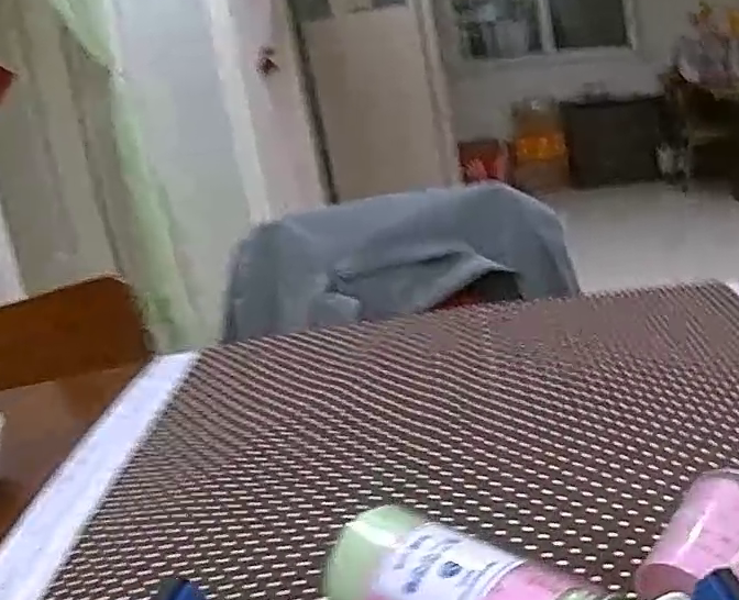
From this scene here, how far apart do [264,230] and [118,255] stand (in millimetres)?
1538

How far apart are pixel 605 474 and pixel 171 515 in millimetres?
312

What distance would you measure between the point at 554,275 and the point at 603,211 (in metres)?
3.136

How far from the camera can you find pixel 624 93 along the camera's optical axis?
463.4 cm

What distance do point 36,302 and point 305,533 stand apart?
0.746 meters

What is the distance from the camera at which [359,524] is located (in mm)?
312

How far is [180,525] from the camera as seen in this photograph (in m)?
0.456

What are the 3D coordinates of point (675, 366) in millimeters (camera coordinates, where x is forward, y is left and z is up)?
(524, -255, -51)

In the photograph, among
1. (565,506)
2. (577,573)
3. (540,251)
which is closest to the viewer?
(577,573)

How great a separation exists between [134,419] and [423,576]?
456 millimetres

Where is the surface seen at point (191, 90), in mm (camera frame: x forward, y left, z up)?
(2231, 622, 737)

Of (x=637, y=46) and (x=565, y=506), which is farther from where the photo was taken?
(x=637, y=46)

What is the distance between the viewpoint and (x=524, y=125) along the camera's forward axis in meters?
4.748

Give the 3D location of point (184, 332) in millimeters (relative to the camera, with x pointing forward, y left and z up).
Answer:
(2454, 688, -107)

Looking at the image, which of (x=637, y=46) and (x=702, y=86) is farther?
(x=637, y=46)

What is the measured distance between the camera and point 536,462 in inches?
17.38

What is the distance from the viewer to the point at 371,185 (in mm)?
3879

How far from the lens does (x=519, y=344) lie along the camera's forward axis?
62.4cm

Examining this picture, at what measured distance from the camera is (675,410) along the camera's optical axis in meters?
0.461

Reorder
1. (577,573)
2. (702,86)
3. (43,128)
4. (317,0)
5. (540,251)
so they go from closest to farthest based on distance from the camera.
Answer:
(577,573) < (540,251) < (43,128) < (317,0) < (702,86)

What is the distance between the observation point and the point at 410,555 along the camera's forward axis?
28.3cm

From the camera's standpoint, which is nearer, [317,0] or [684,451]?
[684,451]

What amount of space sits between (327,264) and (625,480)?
25.58 inches
